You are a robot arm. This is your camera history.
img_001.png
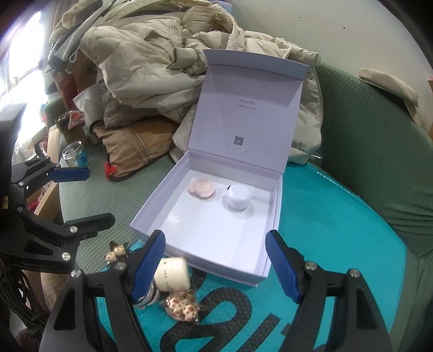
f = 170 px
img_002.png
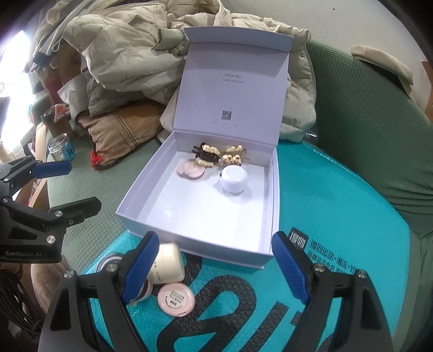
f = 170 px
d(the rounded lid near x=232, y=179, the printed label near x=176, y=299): 20.1 centimetres
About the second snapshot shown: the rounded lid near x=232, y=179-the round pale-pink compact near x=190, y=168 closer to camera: the rounded lid
